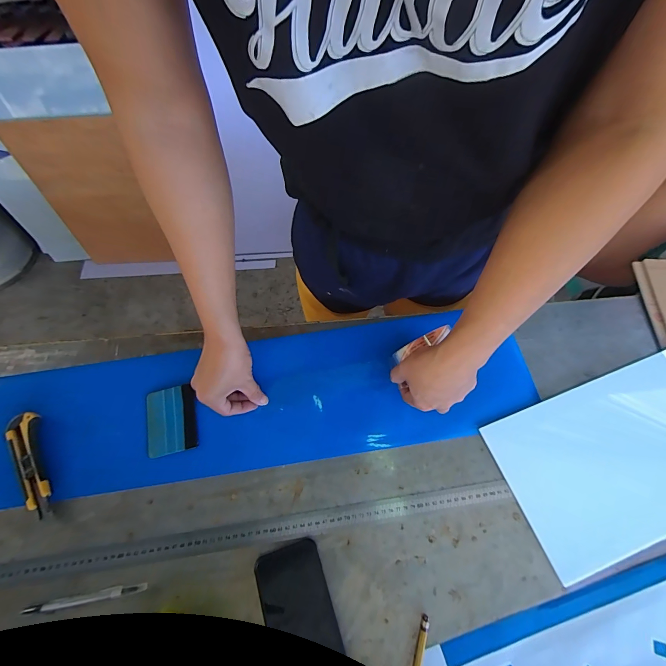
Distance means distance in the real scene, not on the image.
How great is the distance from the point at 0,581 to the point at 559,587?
704mm

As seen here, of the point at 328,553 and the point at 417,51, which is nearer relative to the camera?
the point at 417,51

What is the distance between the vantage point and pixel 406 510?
17.40 inches

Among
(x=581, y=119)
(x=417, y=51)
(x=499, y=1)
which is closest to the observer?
(x=499, y=1)

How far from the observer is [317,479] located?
0.458 metres

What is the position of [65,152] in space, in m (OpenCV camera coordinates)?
(-0.947, -0.639, 1.161)

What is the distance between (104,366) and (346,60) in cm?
54.6

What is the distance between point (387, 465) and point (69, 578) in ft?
1.429

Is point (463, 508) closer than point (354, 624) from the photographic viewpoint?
No

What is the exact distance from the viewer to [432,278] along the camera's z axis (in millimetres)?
482

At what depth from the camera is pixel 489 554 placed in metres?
0.420

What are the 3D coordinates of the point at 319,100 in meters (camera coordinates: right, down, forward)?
(-0.010, -0.164, 0.231)

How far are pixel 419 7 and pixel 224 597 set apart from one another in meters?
0.584

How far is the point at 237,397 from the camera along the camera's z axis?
492 mm

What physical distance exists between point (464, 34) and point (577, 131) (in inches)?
5.26

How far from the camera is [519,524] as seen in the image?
43.3 cm

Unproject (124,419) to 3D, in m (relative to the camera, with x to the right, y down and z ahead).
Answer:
(-0.316, 0.131, 0.496)

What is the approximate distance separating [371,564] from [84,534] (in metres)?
0.384

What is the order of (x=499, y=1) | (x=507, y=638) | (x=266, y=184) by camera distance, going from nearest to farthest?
(x=499, y=1) → (x=507, y=638) → (x=266, y=184)

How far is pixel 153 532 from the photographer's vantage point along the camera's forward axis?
0.440m

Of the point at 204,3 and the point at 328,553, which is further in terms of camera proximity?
the point at 328,553

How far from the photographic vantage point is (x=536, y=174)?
0.277 metres

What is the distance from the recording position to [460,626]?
1.288 ft
